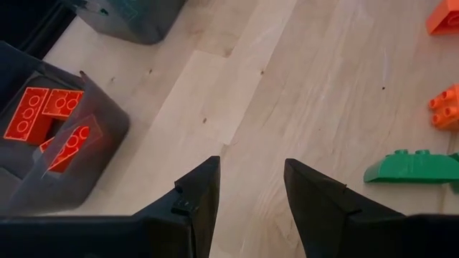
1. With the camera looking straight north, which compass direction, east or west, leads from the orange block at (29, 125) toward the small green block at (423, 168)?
east
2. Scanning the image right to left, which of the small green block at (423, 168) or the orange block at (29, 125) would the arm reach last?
the orange block
